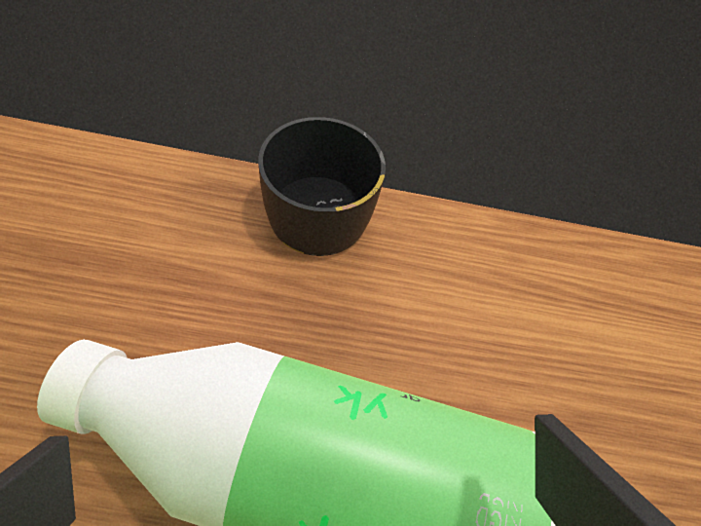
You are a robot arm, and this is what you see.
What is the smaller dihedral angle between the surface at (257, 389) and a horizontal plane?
19°
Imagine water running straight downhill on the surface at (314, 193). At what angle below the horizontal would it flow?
0°
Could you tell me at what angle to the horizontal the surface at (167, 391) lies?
26°
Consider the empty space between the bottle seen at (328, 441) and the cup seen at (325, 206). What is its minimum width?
6.4 cm
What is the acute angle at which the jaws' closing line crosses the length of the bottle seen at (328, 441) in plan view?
18°
